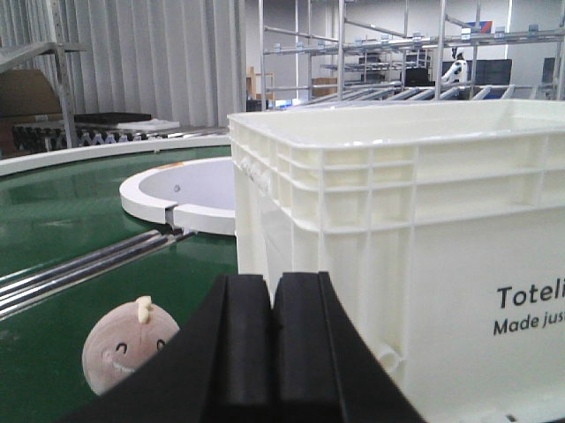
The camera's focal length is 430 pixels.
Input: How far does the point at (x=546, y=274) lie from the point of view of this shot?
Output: 306 millimeters from the camera.
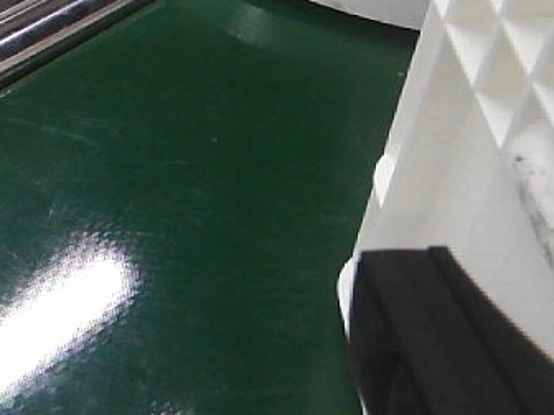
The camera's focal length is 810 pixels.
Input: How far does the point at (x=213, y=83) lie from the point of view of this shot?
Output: 463 millimeters from the camera.
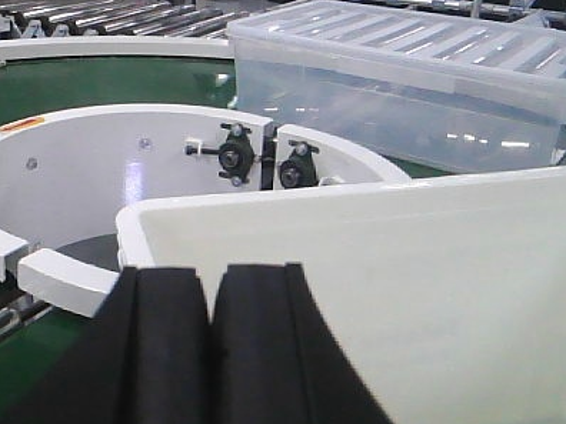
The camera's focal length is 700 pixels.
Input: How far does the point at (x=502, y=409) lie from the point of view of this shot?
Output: 608 millimeters from the camera.
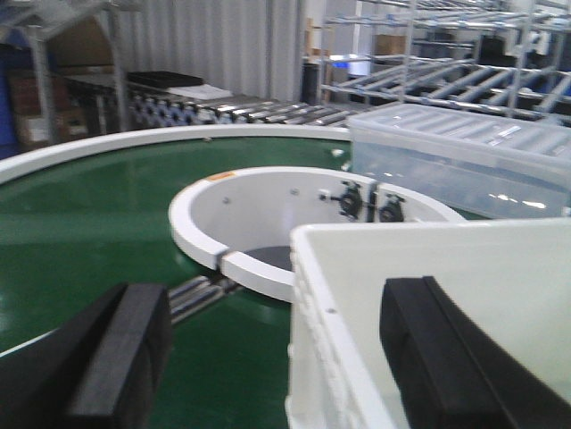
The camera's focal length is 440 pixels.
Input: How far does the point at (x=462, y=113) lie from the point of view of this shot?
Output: 1375 millimeters from the camera.
